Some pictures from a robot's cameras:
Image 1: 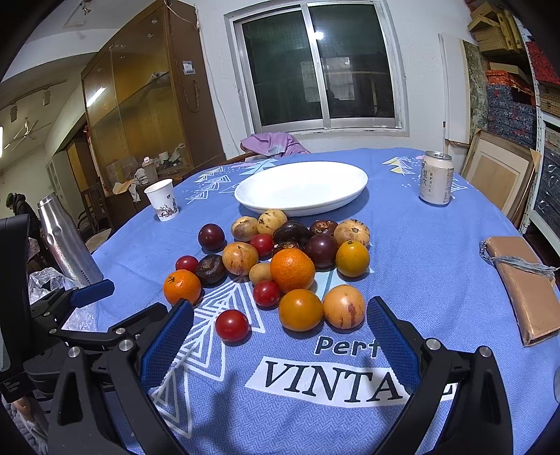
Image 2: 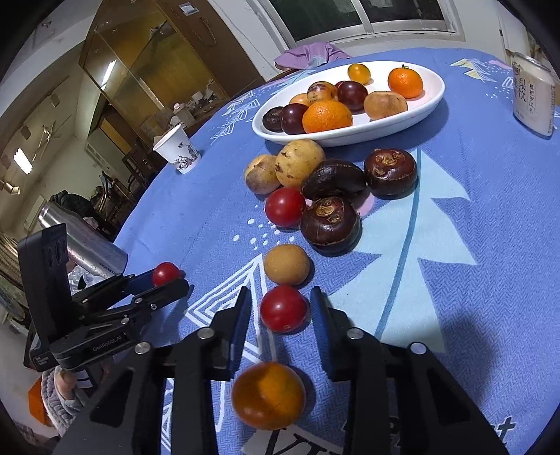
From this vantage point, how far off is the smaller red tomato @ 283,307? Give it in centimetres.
Approx. 11.2 centimeters
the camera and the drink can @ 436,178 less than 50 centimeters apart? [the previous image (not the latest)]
Yes
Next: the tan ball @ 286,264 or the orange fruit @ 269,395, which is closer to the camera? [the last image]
The orange fruit
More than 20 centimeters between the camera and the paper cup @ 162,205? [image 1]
Yes
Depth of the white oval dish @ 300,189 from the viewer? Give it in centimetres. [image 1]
Approx. 44.3 centimeters
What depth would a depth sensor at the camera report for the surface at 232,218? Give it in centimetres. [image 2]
Approx. 21.8 centimeters
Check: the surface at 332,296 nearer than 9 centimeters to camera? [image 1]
No
